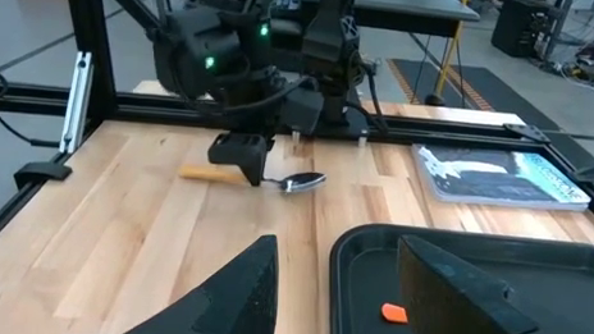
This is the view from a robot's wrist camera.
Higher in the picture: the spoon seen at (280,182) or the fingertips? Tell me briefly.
The spoon seen at (280,182) is higher in the picture.
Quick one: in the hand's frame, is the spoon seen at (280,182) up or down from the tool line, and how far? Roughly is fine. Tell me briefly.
It's 14 cm down in the gripper's frame.
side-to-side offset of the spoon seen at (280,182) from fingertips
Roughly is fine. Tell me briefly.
Maybe 4 cm left.
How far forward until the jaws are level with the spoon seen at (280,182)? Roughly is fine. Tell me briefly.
The spoon seen at (280,182): 41 cm.
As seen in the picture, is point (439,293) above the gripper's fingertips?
No.
